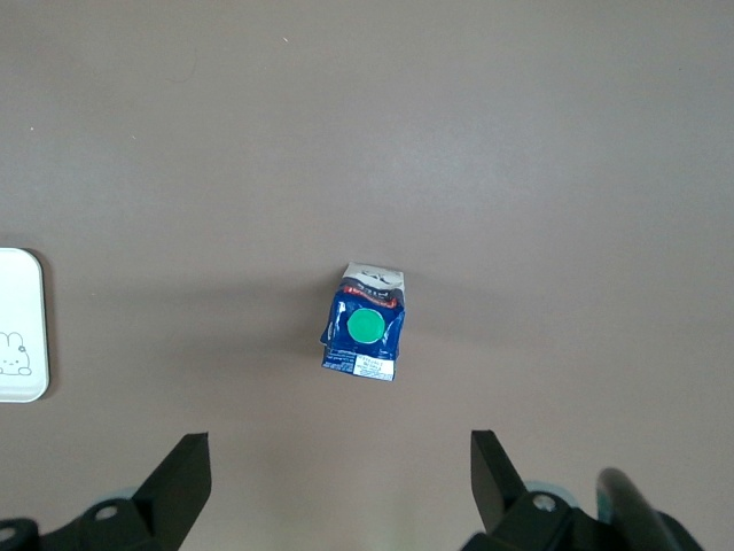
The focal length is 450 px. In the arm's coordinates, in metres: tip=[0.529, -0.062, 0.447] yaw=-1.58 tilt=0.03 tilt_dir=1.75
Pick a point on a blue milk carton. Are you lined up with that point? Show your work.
Blue milk carton: pixel (360, 338)
Where the gripper would land: (364, 308)
Error right in the picture ≈ -0.004 m
Error up in the picture ≈ -0.027 m
Picture right, in the arm's axes = (cos(yaw), sin(yaw)) = (cos(-1.58), sin(-1.58)) = (-0.009, -1.000)
Picture up, in the arm's axes = (-sin(yaw), cos(yaw)) = (1.000, -0.009)
Move = error right · picture right + error up · picture up = -0.004 · (-0.009, -1.000) + (-0.027) · (1.000, -0.009) = (-0.027, 0.004) m
Goal = tip + move = (0.529, -0.062) + (-0.027, 0.004) = (0.502, -0.058) m
Length of the move = √((-0.027)² + 0.004²) = 0.027 m
Lined up (within 0.02 m)? 0.027 ≥ 0.02, so no
